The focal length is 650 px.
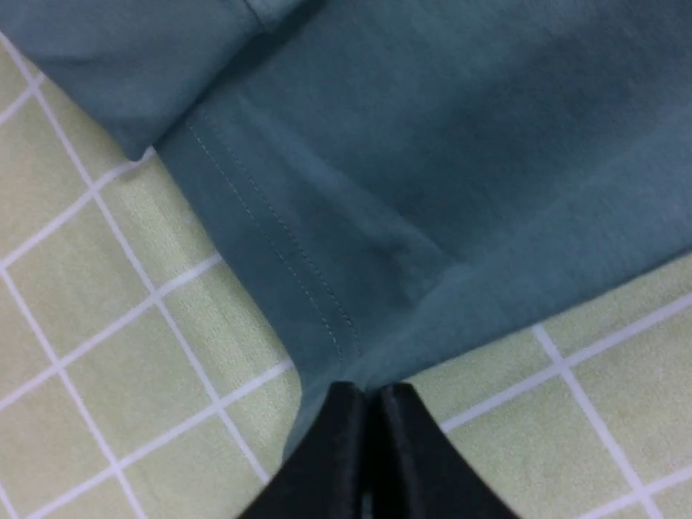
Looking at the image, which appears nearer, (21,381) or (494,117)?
(494,117)

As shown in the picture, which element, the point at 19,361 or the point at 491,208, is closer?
the point at 491,208

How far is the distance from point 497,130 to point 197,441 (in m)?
0.130

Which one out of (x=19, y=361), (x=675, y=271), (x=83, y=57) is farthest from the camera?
(x=19, y=361)

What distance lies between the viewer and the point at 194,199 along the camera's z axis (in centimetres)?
19.6

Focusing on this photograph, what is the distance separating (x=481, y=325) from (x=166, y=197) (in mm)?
102

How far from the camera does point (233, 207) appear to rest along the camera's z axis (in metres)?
0.193

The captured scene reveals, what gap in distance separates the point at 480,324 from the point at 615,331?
1.36 inches

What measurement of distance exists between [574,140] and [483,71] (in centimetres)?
3.0

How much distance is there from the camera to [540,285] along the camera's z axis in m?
0.166

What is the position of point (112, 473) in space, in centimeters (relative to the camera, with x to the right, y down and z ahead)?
(-7.6, 7.0, 21.5)

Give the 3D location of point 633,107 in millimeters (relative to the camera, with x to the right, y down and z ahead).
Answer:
(72, -38, 162)

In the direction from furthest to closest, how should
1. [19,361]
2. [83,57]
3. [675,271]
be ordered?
[19,361], [83,57], [675,271]

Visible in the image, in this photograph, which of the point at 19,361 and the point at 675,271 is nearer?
the point at 675,271

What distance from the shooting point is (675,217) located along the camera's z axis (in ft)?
0.514

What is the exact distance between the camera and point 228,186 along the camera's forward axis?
0.633 ft

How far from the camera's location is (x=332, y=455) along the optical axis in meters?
0.088

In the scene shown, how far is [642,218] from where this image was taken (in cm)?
15.9

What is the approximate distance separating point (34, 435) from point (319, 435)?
166mm

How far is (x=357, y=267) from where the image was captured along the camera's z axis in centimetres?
18.5

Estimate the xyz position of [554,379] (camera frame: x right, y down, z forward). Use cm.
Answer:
(5.6, 3.2, 17.4)

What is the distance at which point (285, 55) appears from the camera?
0.607ft

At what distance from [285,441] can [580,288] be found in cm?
9.7
